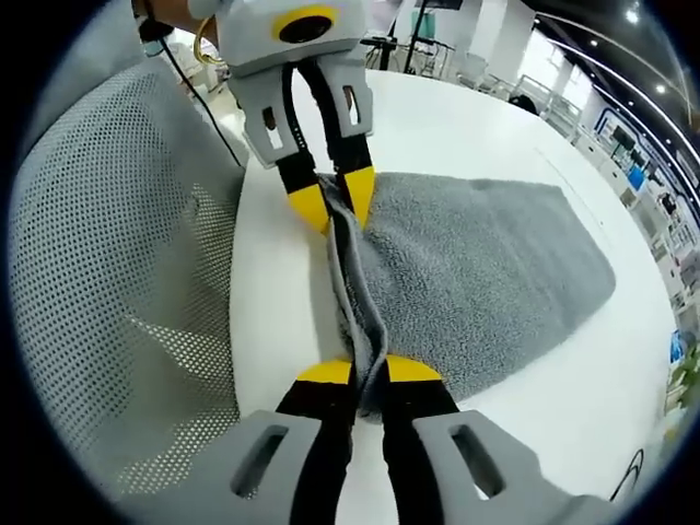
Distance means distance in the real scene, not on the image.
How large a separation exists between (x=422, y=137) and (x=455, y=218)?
176 mm

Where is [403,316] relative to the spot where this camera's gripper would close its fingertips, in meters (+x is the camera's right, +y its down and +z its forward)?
(0.013, -0.020, 0.001)

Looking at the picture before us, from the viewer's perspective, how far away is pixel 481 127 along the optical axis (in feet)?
1.23

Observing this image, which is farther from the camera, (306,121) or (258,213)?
(306,121)

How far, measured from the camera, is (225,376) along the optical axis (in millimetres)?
108

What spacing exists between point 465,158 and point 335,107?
0.739 ft

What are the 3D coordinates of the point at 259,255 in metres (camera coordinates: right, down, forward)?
(-0.075, 0.000, 0.158)

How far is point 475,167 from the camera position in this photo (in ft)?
0.86

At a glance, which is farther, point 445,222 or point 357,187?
point 445,222

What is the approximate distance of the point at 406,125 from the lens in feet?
1.01

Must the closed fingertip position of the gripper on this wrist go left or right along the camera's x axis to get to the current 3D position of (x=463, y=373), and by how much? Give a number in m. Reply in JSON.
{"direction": "right", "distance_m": 0.048}

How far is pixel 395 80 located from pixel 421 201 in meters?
0.56

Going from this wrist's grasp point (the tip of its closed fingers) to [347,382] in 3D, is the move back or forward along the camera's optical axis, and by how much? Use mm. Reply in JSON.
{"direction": "back", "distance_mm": 46}

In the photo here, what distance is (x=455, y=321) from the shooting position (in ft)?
0.42

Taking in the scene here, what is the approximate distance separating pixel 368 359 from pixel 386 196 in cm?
12.3

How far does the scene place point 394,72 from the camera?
0.58 m

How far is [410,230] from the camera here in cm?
16.3

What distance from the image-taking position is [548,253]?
17.1 cm

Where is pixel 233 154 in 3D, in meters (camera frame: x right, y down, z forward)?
(-0.136, -0.107, 0.201)

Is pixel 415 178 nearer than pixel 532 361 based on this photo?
No

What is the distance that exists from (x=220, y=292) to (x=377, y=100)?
0.42 metres

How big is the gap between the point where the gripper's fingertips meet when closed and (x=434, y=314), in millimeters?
38

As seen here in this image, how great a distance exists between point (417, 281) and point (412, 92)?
0.52 metres

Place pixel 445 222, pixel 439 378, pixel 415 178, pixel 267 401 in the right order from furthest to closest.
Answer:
pixel 415 178 → pixel 445 222 → pixel 267 401 → pixel 439 378

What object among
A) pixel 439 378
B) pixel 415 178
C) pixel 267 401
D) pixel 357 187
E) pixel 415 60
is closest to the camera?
pixel 439 378

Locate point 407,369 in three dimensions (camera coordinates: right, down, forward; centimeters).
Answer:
(2.0, 5.0, 9.1)

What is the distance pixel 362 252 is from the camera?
14.9 centimetres
